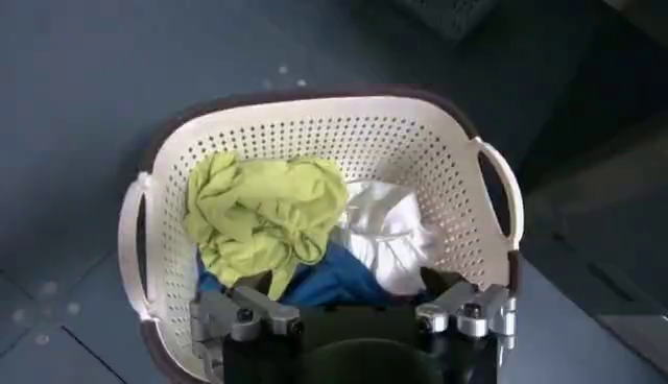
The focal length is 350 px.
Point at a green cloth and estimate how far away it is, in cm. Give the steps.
Position in the image: (265, 205)
Edge pixels: (185, 221), (329, 230)
Span in the image = √((329 - 185)² + (230 - 221)²) = 144 px
Physical span ≈ 19.6 cm
Distance = focal length × physical span / span in the image = 350 × 19.6 / 144 = 47.6 cm
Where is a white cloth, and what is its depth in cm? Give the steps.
Position in the image: (381, 232)
Edge pixels: (374, 273), (402, 187)
Span in the image = √((402 - 374)² + (273 - 187)²) = 90 px
Physical span ≈ 13.4 cm
Distance = focal length × physical span / span in the image = 350 × 13.4 / 90 = 52.1 cm
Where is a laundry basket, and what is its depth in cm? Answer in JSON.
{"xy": [398, 136], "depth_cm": 49.1}
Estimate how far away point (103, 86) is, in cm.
66.4
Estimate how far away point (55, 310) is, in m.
0.52
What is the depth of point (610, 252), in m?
0.47
